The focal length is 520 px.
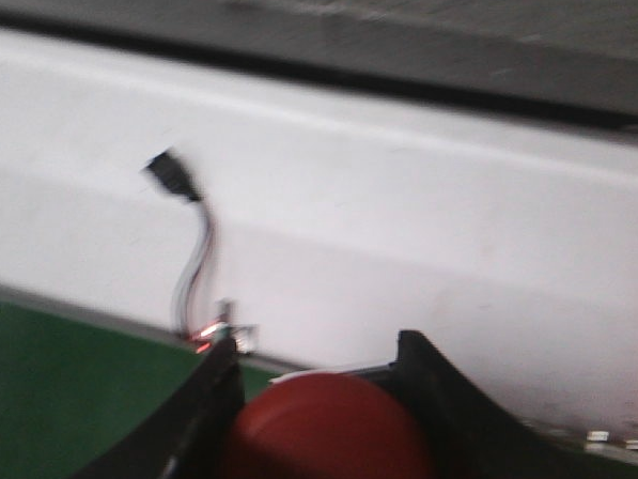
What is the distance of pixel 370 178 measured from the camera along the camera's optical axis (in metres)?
0.333

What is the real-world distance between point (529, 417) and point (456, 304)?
70 mm

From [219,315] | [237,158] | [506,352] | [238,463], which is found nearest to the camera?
[238,463]

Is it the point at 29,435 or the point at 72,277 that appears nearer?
the point at 29,435

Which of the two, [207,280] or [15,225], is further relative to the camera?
[15,225]

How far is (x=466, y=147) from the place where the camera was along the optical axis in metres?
0.327

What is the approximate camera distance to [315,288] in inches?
12.70

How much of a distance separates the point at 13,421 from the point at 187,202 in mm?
155

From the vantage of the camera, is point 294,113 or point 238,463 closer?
point 238,463

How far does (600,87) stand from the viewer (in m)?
0.254

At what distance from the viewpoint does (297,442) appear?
8.2cm

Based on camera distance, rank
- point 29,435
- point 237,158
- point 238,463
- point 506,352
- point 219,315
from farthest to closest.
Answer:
point 237,158 > point 219,315 > point 506,352 > point 29,435 > point 238,463

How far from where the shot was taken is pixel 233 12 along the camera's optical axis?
0.271 metres

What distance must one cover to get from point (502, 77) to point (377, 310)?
5.70 inches

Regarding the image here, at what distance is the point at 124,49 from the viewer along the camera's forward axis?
380mm

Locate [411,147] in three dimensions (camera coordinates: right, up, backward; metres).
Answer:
(0.059, 0.058, -0.333)

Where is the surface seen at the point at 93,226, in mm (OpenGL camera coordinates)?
(-150, 9, -350)

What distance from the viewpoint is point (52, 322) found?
264mm

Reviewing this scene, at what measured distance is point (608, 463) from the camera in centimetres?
22.2

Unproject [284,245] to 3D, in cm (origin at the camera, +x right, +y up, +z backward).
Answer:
(-2.2, -0.4, -33.1)

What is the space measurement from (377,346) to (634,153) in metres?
0.188

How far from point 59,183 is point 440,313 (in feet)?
0.880

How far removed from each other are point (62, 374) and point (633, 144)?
1.106ft
